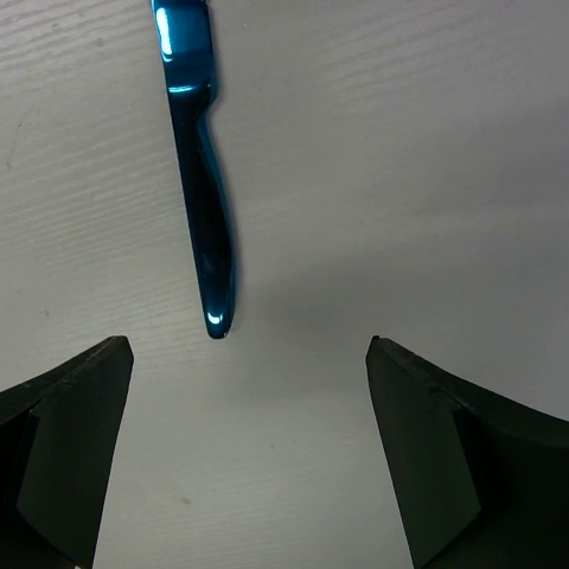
With respect to the fingers, the blue knife is located on the left.
Moving straight along its axis, the tool tip reaches the level of the blue knife after 9.7cm.
